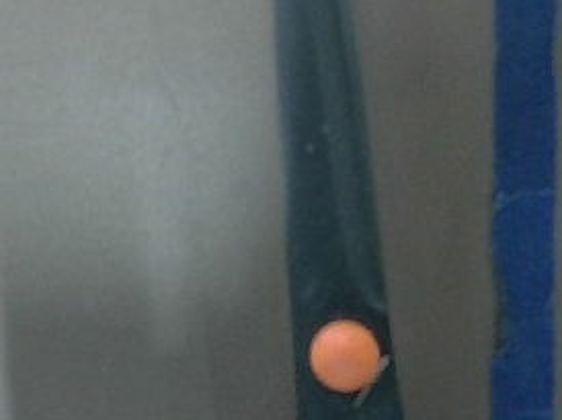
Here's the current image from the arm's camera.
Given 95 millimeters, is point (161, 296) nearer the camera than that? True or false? false
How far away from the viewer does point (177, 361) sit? 156 millimeters
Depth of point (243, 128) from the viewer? 149 millimeters
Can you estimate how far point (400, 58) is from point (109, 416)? 75 millimeters
